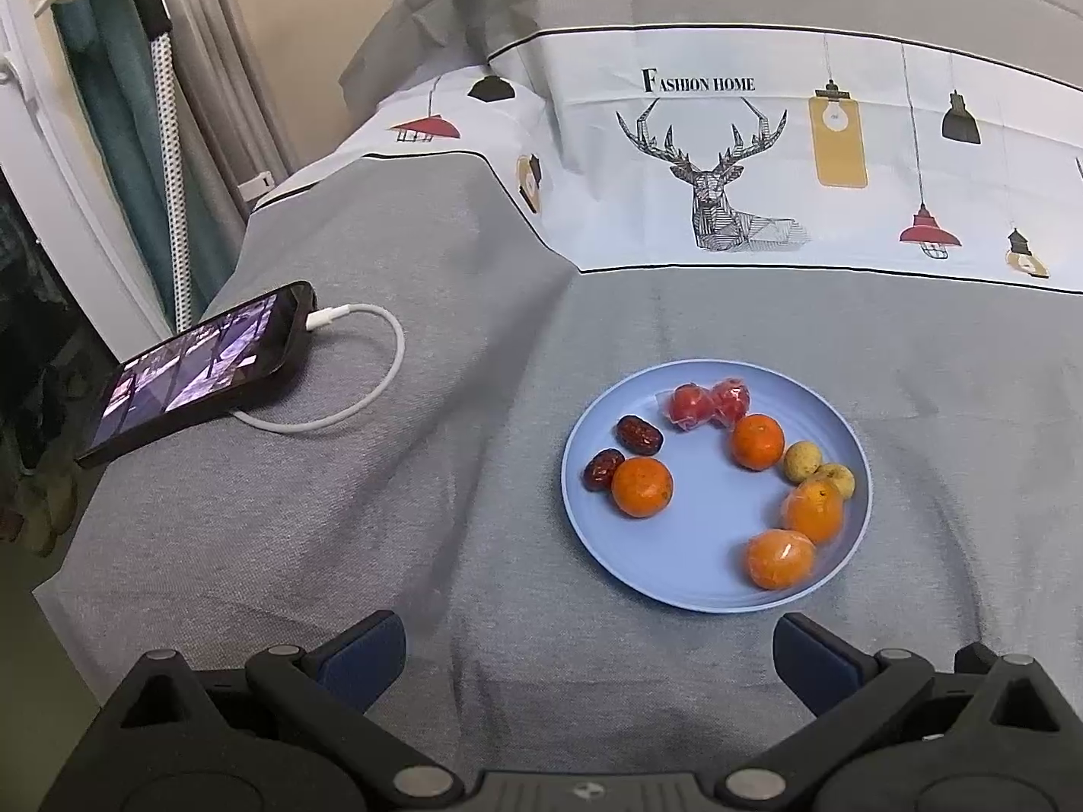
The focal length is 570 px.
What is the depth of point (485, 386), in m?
0.352
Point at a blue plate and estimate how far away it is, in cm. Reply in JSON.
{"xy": [683, 557], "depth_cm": 33.8}
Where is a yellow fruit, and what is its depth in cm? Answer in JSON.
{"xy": [801, 461], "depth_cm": 35.0}
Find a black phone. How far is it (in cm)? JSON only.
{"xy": [238, 358], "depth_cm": 22.9}
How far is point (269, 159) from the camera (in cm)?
72.0
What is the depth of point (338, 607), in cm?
21.0
